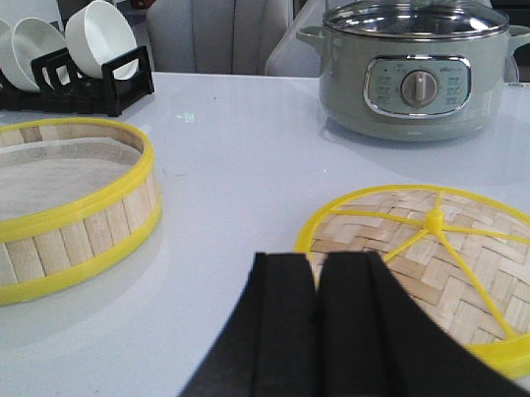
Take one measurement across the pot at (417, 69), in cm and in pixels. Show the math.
Actual span ≈ 24.6 cm
Edge pixels: (323, 19), (496, 108)
Span in the image = √((496 - 323)² + (108 - 19)²) = 195 px
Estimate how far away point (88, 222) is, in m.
0.379
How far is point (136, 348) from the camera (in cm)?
32.9
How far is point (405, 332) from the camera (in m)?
0.082
